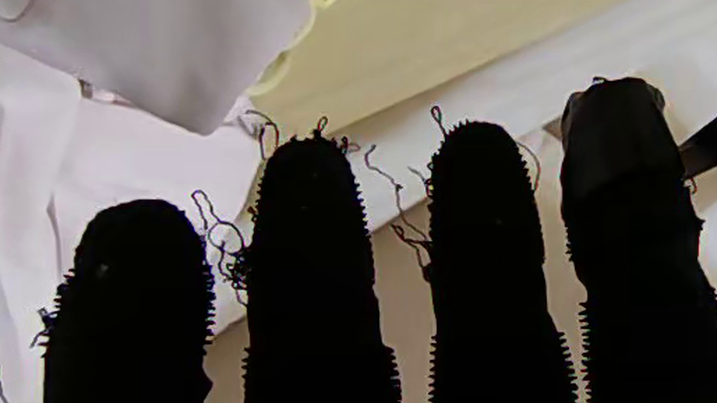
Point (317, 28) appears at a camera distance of 367 mm.
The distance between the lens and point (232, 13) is 177 mm.
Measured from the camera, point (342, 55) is 403 mm away.
